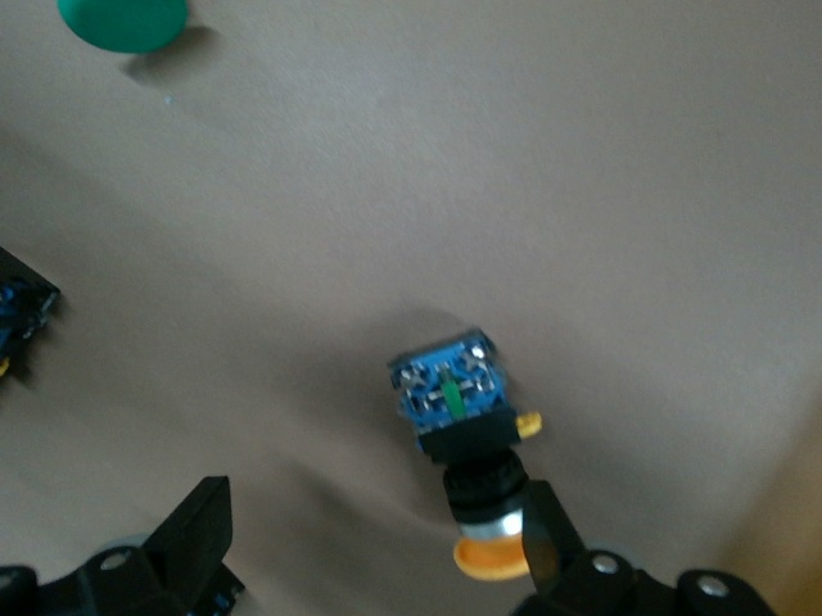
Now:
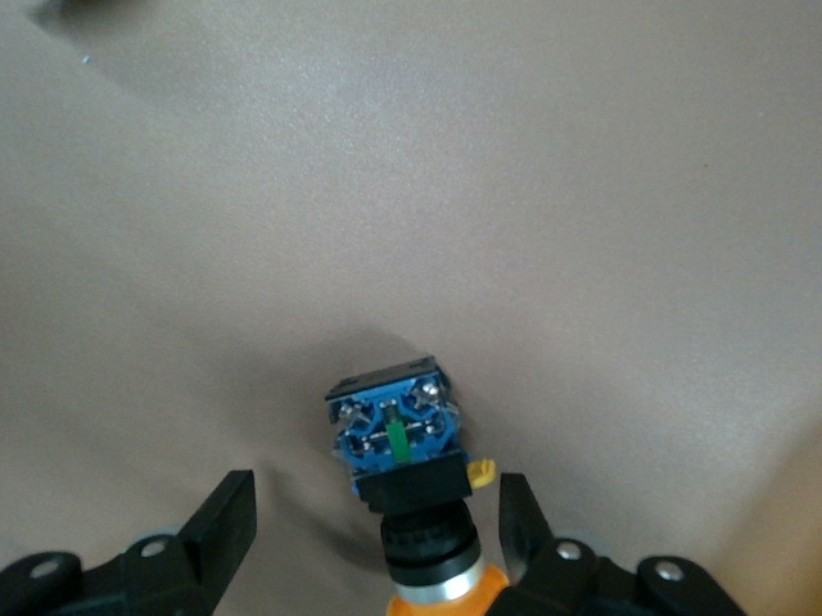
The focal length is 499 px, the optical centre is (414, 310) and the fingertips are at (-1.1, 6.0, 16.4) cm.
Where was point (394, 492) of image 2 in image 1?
[452, 444]
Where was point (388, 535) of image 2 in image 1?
[450, 483]
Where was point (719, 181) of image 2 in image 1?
[733, 145]
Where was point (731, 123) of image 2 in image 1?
[740, 92]
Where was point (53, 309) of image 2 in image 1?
[155, 312]
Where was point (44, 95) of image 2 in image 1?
[137, 133]
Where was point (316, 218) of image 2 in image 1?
[367, 215]
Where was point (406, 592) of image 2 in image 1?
[470, 531]
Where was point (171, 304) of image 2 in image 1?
[249, 299]
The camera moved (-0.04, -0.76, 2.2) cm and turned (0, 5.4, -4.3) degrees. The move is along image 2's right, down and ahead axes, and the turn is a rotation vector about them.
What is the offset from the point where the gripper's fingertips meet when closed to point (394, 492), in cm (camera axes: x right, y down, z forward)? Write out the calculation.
In image 1: (452, 444)
Lens distortion: small
With the camera's turn undone = (452, 444) rotated by (0, -5.4, 4.3) degrees = (395, 444)
Disparity in y = 444 - 492 = -48 px
Pixels from centre = 444 - 310 = 134 px
Depth = (focal length × move down - pixels from centre × move ahead) / disparity = (499 × (-0.76) - 134 × 2.2) / (-48) = (-379.24 - 294.8) / (-48) = -674.04 / (-48) = 14.0 cm
Right of the camera = (x - centre x) × depth / focal length = (394 - 414) × 14.0 / 499 = -0.6 cm
Down from the camera = (y - centre y) × depth / focal length = (492 - 310) × 14.0 / 499 = 5.1 cm
Offset = (right, down, depth) - fingertips = (-0.6, 5.1, 14.0) - (-1.1, 6.0, 16.4) = (0.5, -0.9, -2.4) cm
Would closing now pinch that exact spot? maybe
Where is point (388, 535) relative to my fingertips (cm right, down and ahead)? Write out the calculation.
In image 1: (450, 483)
Lens distortion: small
With the camera's turn undone = (450, 483) rotated by (0, -5.4, 4.3) degrees = (390, 483)
Disparity in y = 483 - 535 = -52 px
Pixels from centre = 483 - 310 = 173 px
Depth = (focal length × move down - pixels from centre × move ahead) / disparity = (499 × (-0.76) - 173 × 2.2) / (-52) = (-379.24 - 380.6) / (-52) = -759.84 / (-52) = 14.6 cm
Right of the camera = (x - centre x) × depth / focal length = (388 - 414) × 14.6 / 499 = -0.8 cm
Down from the camera = (y - centre y) × depth / focal length = (535 - 310) × 14.6 / 499 = 6.6 cm
Offset = (right, down, depth) - fingertips = (-0.8, 6.6, 14.6) - (-1.1, 6.0, 16.4) = (0.3, 0.6, -1.8) cm
Would closing now pinch that exact spot? yes
